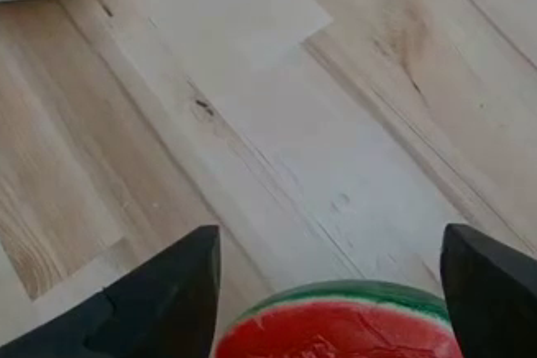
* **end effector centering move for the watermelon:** 0.7 centimetres right and 6.3 centimetres down
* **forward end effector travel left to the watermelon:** 4.0 centimetres
